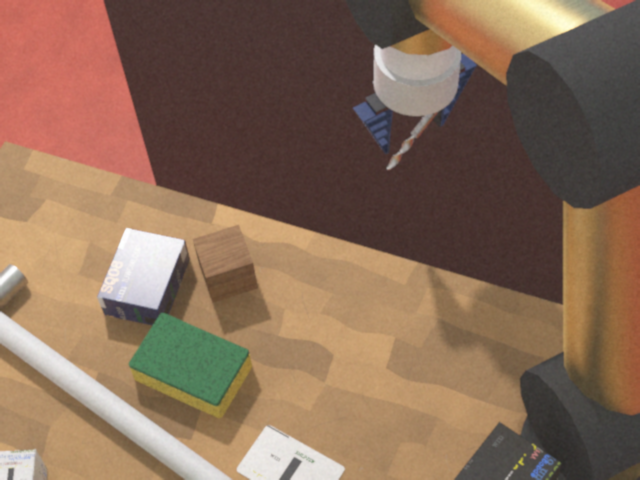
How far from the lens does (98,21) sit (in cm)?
232.4

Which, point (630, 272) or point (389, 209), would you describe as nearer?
point (630, 272)

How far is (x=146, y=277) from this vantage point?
124.4cm

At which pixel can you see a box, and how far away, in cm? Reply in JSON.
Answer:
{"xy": [143, 277], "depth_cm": 124.4}

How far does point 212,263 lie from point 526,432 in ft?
1.119

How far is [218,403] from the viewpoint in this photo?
3.841 ft

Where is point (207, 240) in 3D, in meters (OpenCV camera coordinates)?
(-0.111, 0.000, 1.250)

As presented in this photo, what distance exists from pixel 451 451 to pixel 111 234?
42.2 cm

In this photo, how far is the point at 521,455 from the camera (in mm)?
974

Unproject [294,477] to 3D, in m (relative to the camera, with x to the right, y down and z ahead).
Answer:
(-0.023, 0.217, 1.159)

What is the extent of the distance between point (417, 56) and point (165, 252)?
341 mm

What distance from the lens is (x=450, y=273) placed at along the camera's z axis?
1269mm

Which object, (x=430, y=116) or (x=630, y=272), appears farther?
(x=430, y=116)

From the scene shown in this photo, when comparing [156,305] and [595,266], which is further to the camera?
[156,305]

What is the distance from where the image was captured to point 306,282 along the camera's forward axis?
4.177 feet

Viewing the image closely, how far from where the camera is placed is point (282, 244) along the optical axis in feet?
4.264

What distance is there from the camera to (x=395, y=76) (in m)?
1.113

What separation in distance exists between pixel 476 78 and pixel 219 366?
0.455 meters
